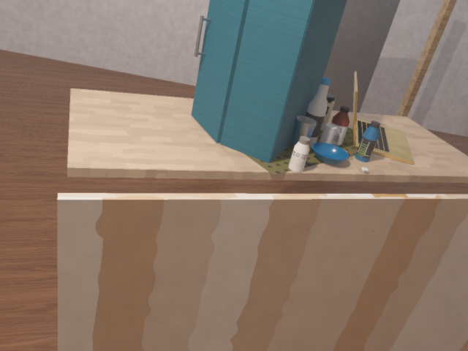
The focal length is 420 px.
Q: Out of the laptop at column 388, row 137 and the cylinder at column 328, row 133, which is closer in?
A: the cylinder
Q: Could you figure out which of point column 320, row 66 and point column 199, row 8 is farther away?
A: point column 199, row 8
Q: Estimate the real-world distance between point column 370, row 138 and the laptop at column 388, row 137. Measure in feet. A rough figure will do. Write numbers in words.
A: one foot
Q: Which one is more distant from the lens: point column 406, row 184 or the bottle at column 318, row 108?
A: point column 406, row 184
